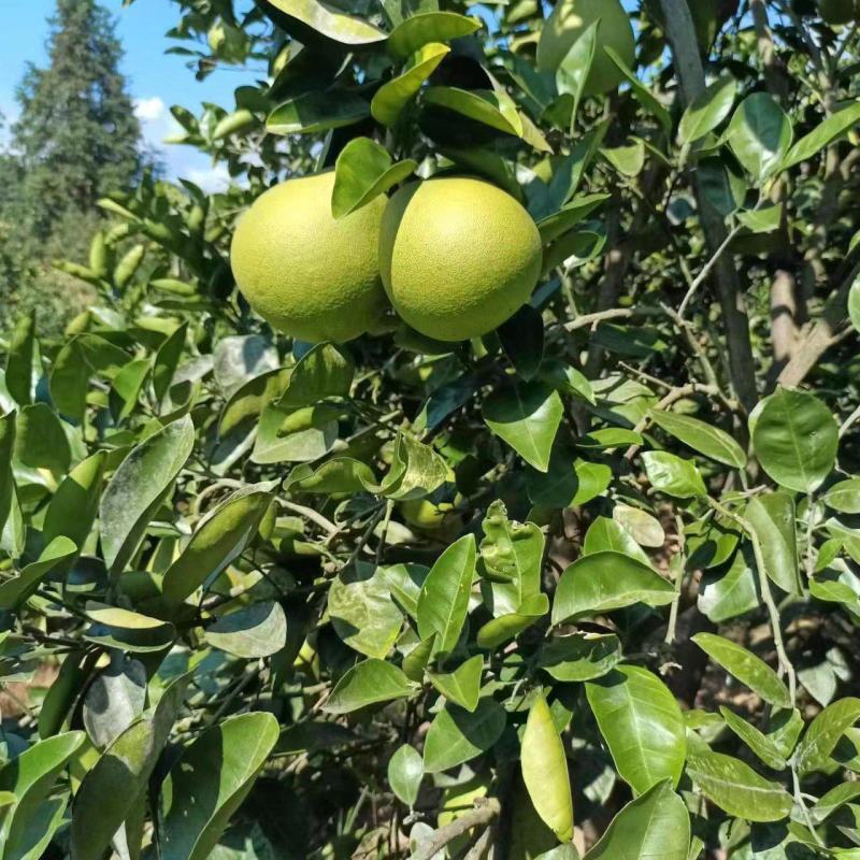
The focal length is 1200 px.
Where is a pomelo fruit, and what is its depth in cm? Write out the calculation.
Position in the image: (310, 262)
Edge pixels: (267, 191), (357, 335)
Size in the image = √((357 − 267)² + (335 − 191)²) = 170 px
Actual size ≈ 13.7 cm
Distance from the camera = focal length × actual size / size in the image = 1200 × 13.7 / 170 = 96.7 cm
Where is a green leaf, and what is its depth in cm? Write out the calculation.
Position in the image: (141, 490)
Edge pixels: (104, 559), (186, 415)
Size in the image = √((186 − 104)² + (559 − 415)²) = 166 px
Actual size ≈ 12.8 cm
Distance from the camera = focal length × actual size / size in the image = 1200 × 12.8 / 166 = 92.5 cm
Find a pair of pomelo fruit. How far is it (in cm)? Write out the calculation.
Position in the image: (387, 258)
Edge pixels: (232, 260), (540, 256)
Size in the image = √((540 − 232)² + (260 − 256)²) = 308 px
Actual size ≈ 24.4 cm
Distance from the camera = focal length × actual size / size in the image = 1200 × 24.4 / 308 = 95.1 cm
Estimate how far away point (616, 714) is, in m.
0.932
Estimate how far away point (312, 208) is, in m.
0.954
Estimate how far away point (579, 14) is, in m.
1.229
